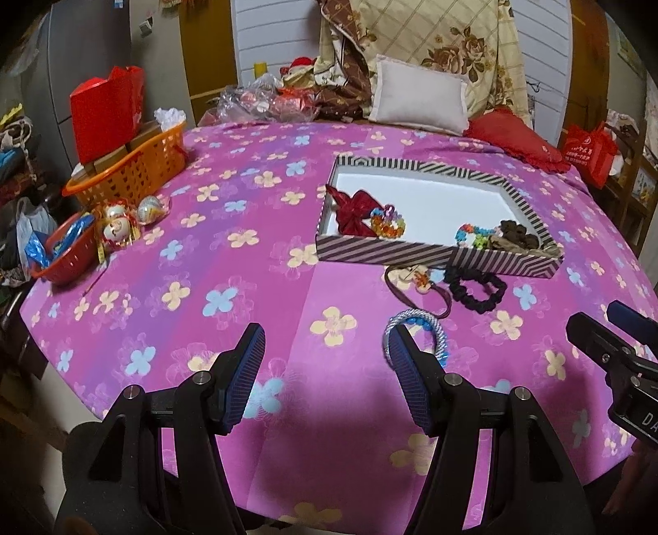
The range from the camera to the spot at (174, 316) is nine inches.
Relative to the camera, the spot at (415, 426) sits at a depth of six inches.
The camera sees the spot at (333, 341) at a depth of eight inches.
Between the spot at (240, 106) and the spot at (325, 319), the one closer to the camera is the spot at (325, 319).
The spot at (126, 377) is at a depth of seven inches.
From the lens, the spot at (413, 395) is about three inches away.
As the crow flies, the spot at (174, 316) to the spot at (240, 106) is thirty-five inches.
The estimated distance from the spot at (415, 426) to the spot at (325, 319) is five inches.
